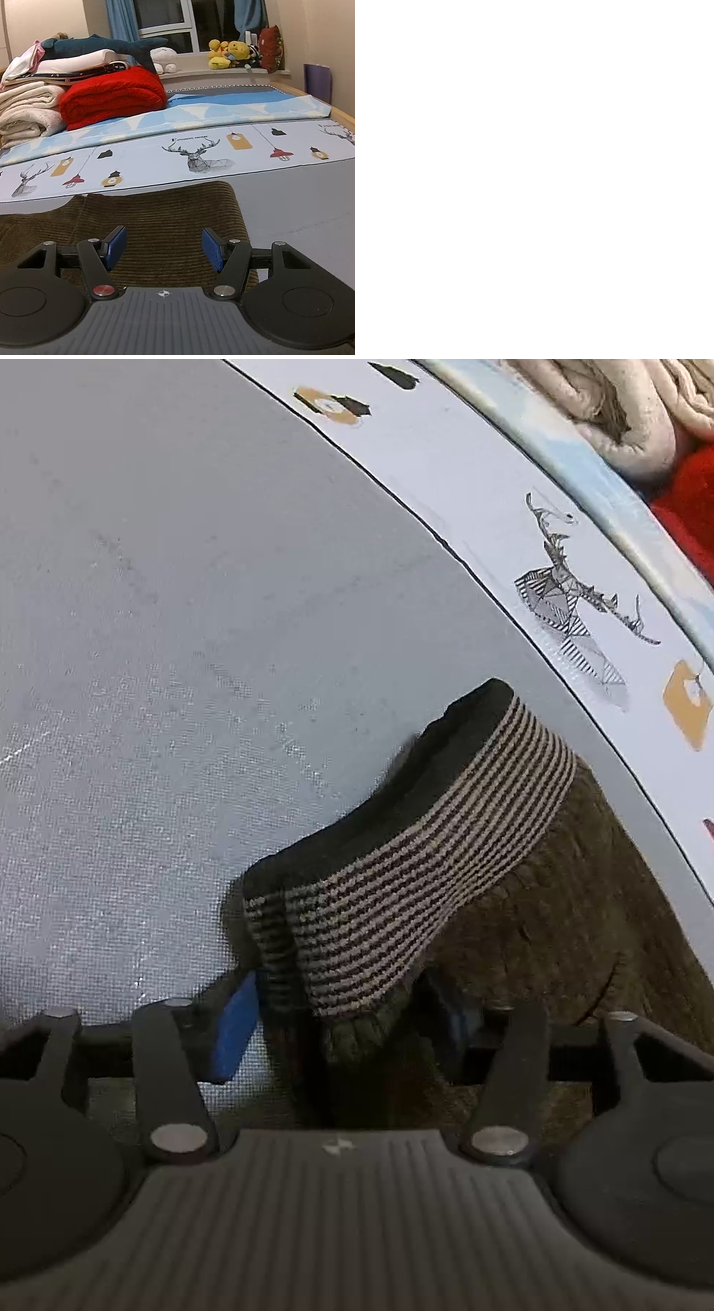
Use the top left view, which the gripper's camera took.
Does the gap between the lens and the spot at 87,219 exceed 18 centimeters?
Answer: Yes
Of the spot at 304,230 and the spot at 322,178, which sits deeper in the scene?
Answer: spot at 322,178
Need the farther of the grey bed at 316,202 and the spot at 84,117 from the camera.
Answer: spot at 84,117
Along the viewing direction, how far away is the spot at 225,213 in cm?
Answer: 33.3
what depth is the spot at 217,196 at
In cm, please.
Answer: 35.9
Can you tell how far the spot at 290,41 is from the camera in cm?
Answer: 113.2
